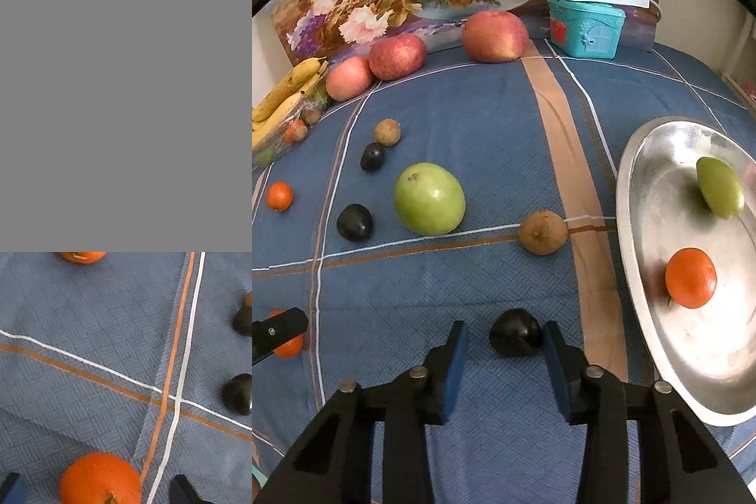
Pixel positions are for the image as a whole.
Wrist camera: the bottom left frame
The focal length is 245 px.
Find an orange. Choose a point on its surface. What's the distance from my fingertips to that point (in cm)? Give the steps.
Where the fingertips would meet: pixel (93, 473), depth: about 13.1 cm
Orange: pixel (100, 492), depth: about 10.0 cm
Forward = object depth - fingertip depth = 10.0 - 13.1 = -3.1 cm
Right of the fingertips: about 0.3 cm
Down from the fingertips: about 0.0 cm
Total distance = sqrt(forward^2 + right^2 + down^2) = sqrt((-3.1)^2 + 0.3^2 + 0.0^2) = 3.1 cm
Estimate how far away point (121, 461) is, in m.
0.112
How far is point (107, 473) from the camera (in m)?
0.103
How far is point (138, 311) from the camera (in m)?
0.148
